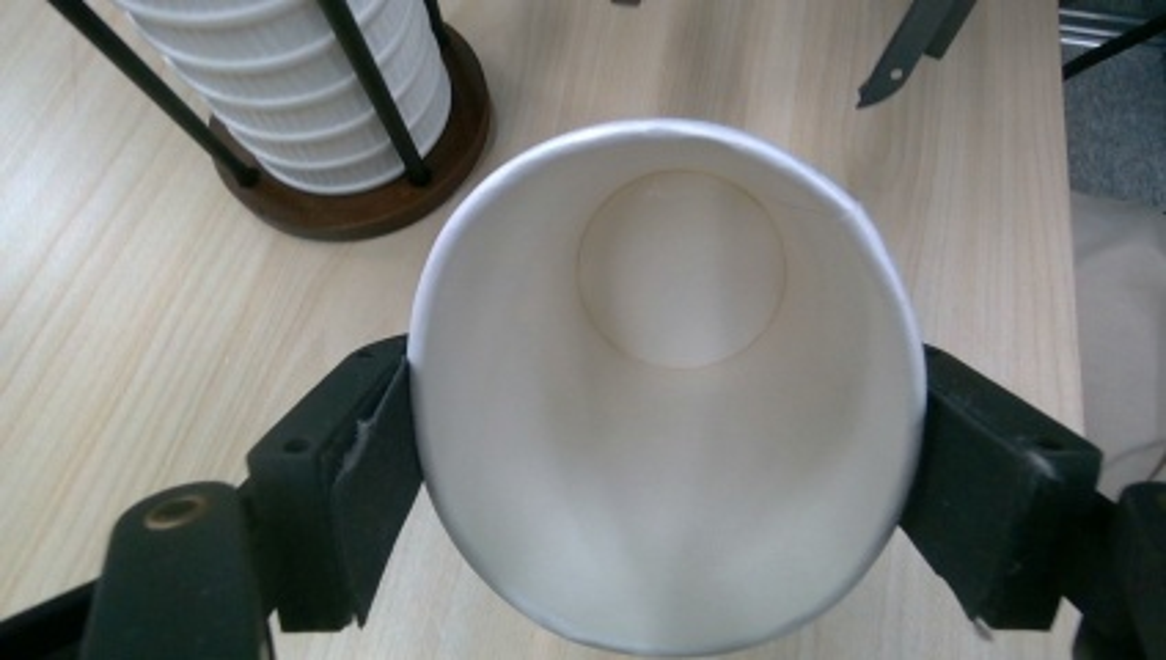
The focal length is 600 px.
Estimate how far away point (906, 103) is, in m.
0.24
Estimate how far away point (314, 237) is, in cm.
21.8
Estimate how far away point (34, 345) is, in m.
0.21
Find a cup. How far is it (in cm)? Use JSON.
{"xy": [666, 350], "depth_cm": 15.5}
